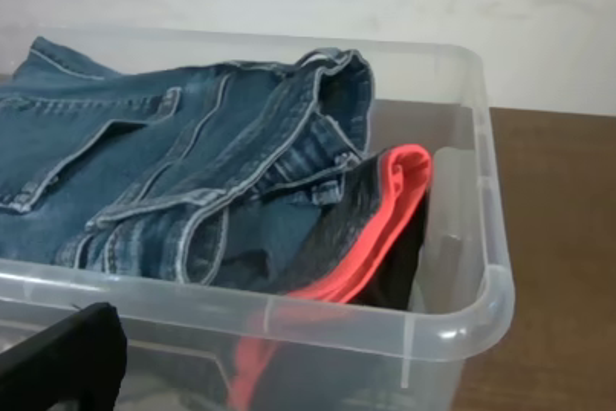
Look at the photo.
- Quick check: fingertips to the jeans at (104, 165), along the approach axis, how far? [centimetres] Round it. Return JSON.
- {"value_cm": 16}
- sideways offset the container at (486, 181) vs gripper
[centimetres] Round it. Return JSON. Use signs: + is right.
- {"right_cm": 5}
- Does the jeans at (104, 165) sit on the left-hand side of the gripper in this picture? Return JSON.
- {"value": true}
